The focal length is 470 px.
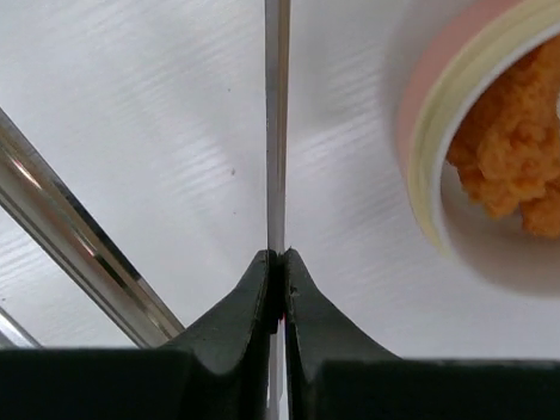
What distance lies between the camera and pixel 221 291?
247mm

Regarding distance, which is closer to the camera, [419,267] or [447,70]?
[447,70]

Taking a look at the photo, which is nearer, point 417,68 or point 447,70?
point 447,70

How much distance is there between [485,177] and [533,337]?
0.499 feet

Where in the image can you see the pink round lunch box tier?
(410, 110)

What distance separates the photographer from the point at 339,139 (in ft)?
0.659

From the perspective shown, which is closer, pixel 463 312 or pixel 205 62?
pixel 205 62

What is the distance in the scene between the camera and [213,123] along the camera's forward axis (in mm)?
199

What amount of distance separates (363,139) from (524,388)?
0.572 ft

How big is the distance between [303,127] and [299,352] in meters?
0.138

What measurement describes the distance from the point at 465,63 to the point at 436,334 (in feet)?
0.551

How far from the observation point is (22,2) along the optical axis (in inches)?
6.93

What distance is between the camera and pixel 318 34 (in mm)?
178

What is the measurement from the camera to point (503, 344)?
0.261 m

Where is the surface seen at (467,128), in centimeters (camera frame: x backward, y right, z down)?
(-16.0, 6.5, -2.9)

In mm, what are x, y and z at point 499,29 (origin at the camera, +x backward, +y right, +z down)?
(-134, 65, -54)

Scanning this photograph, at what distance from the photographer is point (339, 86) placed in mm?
189

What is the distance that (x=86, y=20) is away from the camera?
17.9 cm
